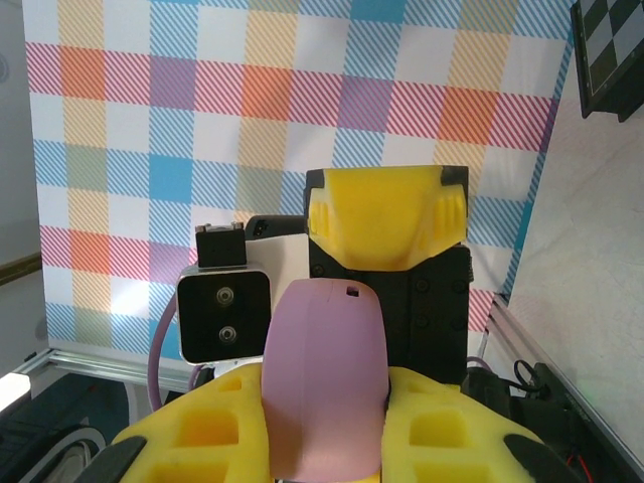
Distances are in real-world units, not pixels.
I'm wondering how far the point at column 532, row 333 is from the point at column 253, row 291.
54.1 centimetres

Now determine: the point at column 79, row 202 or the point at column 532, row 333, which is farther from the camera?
the point at column 79, row 202

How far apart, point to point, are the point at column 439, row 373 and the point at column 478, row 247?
61.2 centimetres

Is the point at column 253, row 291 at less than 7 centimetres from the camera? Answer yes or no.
no

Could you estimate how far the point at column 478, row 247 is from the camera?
72.5 centimetres

